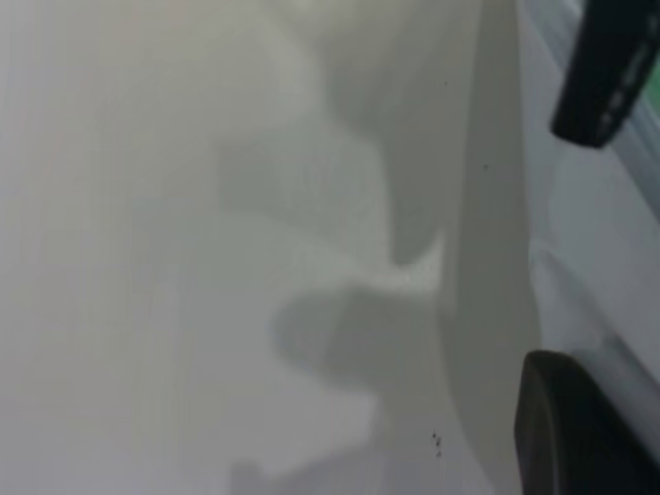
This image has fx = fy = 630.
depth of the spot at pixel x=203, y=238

22.1 cm

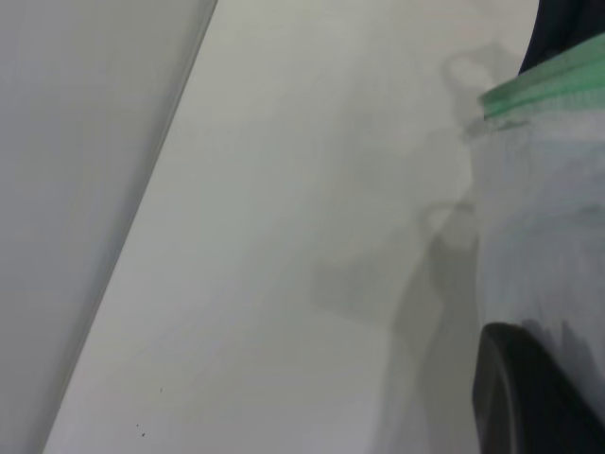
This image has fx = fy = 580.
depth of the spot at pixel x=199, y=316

36.4 cm

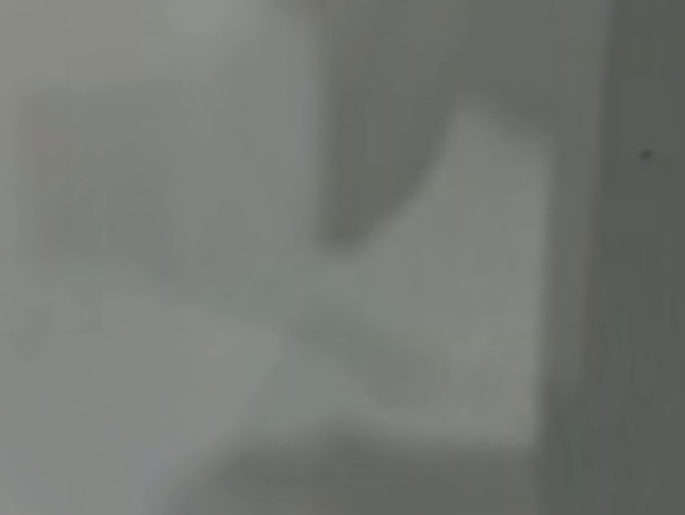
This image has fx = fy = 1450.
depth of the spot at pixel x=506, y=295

22.0 cm

